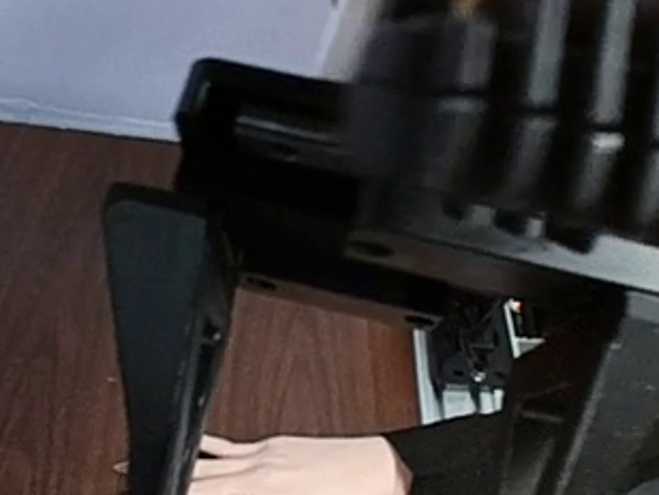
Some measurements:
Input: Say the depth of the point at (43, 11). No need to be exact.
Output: 620 mm
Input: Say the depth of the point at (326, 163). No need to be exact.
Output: 142 mm
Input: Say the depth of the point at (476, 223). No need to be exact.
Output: 129 mm
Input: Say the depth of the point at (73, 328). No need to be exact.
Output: 513 mm
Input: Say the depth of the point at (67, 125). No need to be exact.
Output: 669 mm
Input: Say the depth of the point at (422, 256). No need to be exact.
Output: 132 mm
